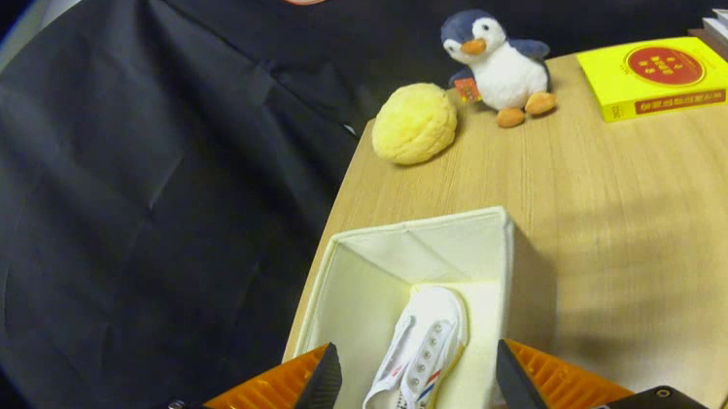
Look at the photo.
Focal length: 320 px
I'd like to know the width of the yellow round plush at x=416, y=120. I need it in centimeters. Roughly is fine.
14 centimeters
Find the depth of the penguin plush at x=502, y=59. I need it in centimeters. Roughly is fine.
41 centimeters
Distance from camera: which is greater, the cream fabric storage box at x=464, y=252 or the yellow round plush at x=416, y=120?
the yellow round plush
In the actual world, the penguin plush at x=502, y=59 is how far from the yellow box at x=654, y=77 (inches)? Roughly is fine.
9 inches
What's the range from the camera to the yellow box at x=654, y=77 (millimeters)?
316 millimeters
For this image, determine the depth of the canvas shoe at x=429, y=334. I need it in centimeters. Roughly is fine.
31 centimeters
